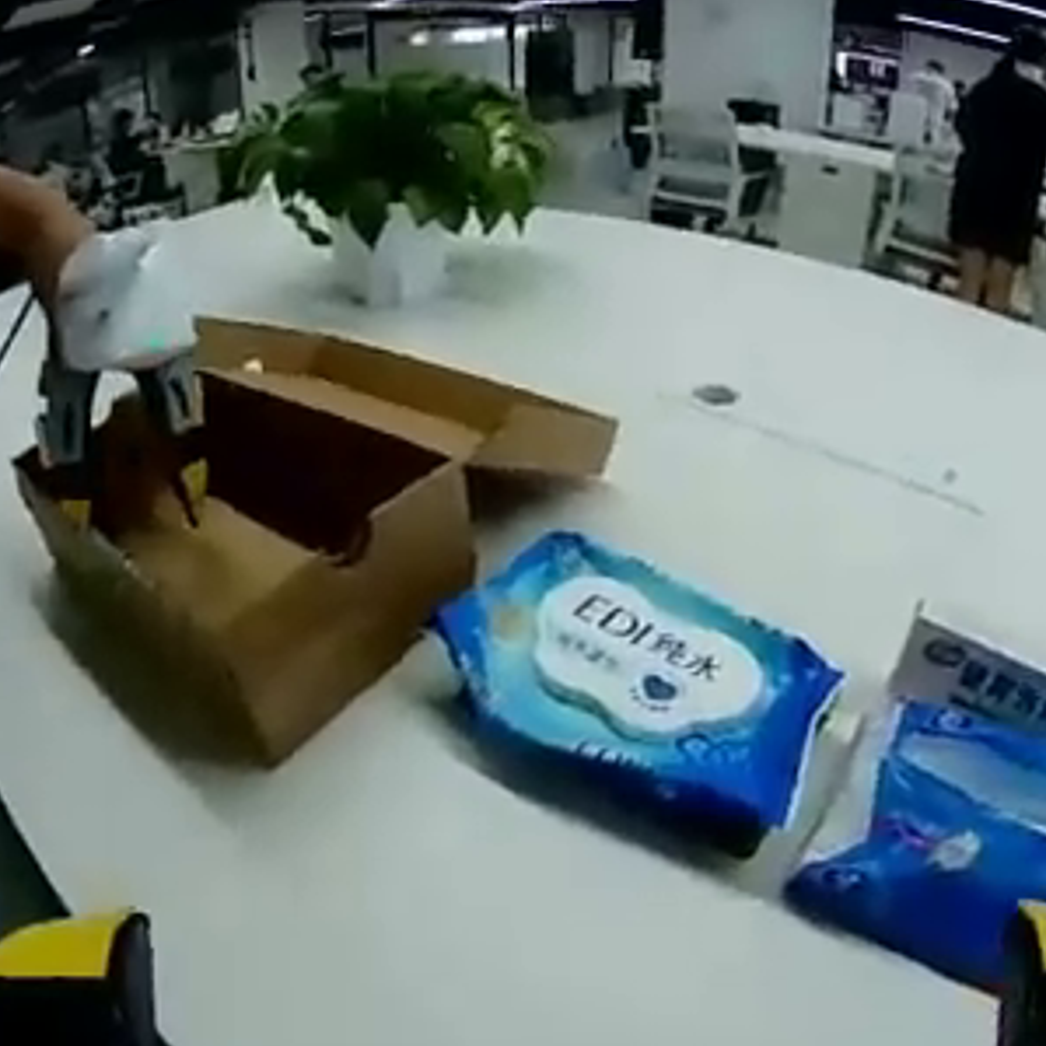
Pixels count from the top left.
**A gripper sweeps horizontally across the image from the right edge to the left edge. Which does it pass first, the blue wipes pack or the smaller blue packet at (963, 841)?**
the smaller blue packet

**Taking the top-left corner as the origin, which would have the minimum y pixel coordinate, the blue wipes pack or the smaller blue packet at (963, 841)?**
the blue wipes pack

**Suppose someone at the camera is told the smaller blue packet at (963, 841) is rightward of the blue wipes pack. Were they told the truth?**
yes

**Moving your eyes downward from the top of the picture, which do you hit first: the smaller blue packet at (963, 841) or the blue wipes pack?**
the blue wipes pack

